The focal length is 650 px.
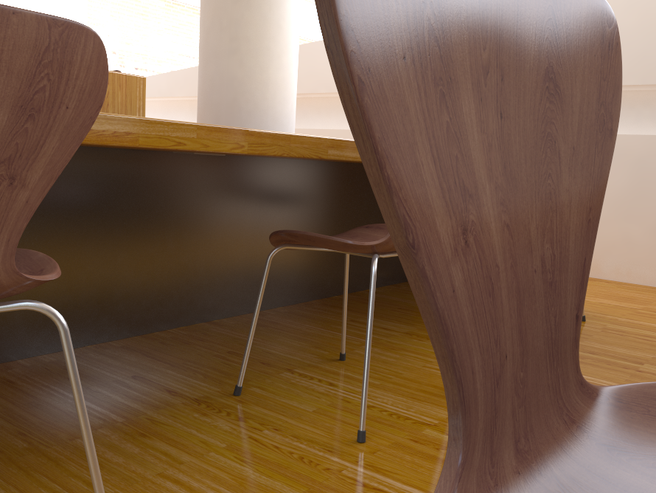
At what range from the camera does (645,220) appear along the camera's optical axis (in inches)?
136

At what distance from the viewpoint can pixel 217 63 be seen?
268 centimetres

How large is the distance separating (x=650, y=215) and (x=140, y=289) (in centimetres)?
272

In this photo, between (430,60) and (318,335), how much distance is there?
1.83 meters

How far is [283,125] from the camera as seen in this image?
9.07ft

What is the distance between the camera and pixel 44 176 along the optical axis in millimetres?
757

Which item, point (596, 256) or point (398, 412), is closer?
point (398, 412)

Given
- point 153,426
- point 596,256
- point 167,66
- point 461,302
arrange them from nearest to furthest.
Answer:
point 461,302 < point 153,426 < point 596,256 < point 167,66

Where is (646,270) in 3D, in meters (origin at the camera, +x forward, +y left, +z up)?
(3.46, -1.70, -0.13)

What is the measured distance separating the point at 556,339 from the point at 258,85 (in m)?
2.39

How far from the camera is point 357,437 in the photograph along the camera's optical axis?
133 cm

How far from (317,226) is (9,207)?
6.17ft

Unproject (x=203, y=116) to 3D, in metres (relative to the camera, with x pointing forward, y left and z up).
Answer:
(2.75, 0.52, 0.54)

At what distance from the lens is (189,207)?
2.08m

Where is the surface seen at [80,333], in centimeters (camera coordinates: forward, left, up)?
(183, 69, -24)

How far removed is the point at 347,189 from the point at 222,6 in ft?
2.91

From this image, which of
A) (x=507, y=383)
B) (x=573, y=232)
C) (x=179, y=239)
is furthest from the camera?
(x=179, y=239)

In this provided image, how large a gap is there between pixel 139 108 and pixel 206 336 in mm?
782

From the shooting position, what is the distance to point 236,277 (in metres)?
2.28

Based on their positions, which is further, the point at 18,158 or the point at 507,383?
the point at 18,158

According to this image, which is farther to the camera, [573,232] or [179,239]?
[179,239]

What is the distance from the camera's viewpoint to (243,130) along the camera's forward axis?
1.23 meters

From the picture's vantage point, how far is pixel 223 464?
1.18 m
